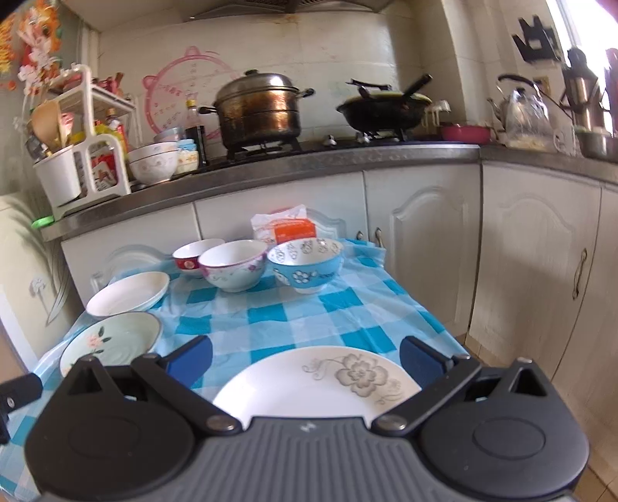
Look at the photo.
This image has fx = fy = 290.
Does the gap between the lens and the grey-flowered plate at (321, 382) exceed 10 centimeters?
yep
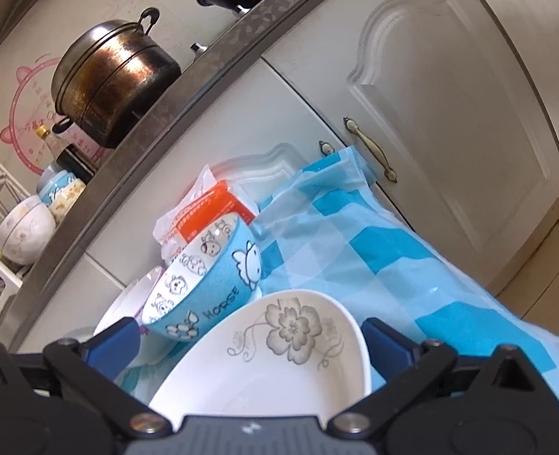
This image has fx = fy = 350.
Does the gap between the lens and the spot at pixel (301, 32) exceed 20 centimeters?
yep
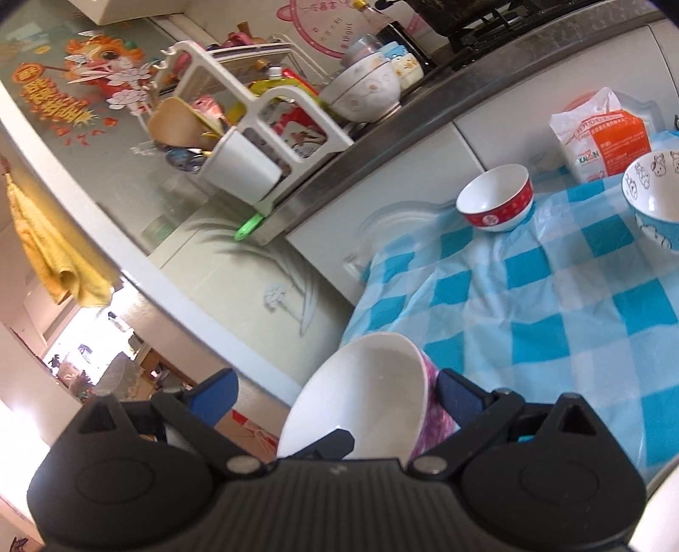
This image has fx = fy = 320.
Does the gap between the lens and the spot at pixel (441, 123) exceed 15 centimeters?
yep
